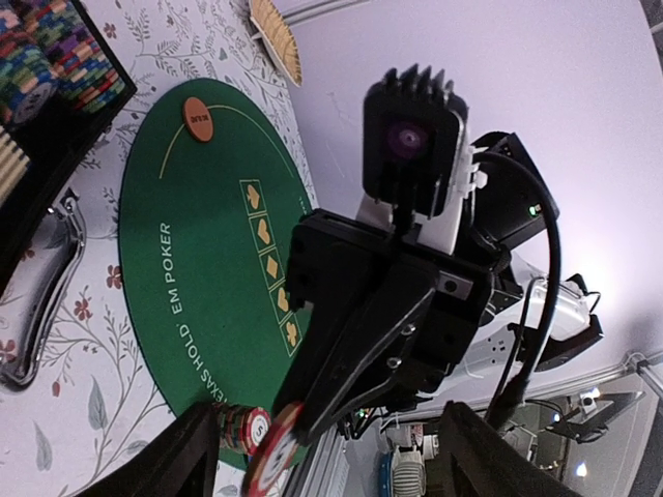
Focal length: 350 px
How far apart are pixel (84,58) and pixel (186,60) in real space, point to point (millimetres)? 205
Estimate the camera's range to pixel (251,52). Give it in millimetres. 511
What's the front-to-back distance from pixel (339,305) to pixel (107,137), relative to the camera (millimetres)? 77
